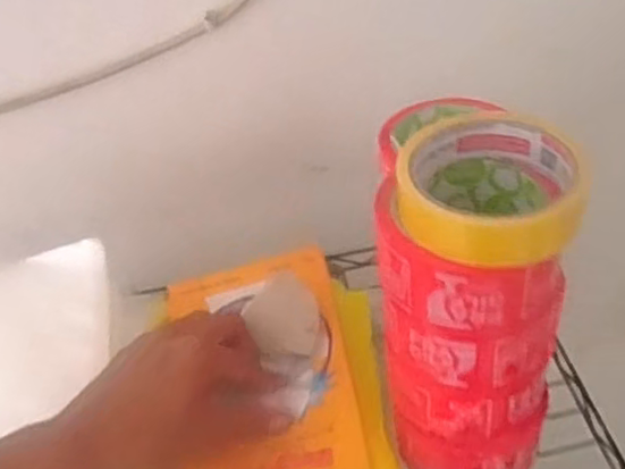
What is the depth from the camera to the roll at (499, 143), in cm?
37.0
